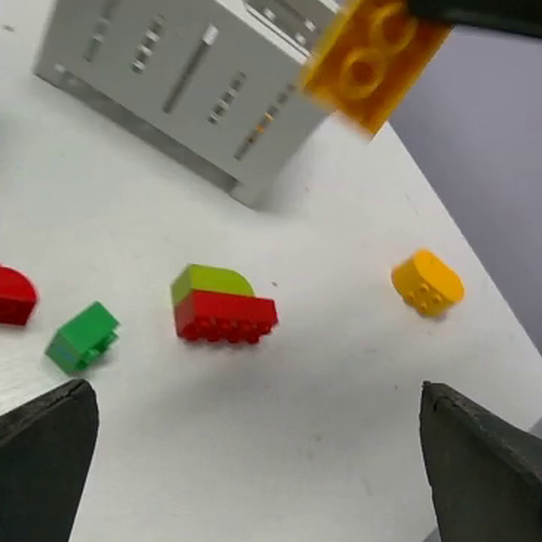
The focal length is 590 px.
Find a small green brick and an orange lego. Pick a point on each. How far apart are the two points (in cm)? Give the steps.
Small green brick: pixel (201, 278), depth ≈ 38.4 cm
Orange lego: pixel (374, 49), depth ≈ 19.9 cm
Offset across the image ≈ 10.4 cm
Depth offset = 38.4 - 19.9 = 18.5 cm
Total distance = √(offset across the image² + depth offset²) = √(10.4² + 18.5²) = 21.2 cm
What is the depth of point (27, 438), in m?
0.109
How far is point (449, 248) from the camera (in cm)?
62.4
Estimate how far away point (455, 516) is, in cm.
12.0
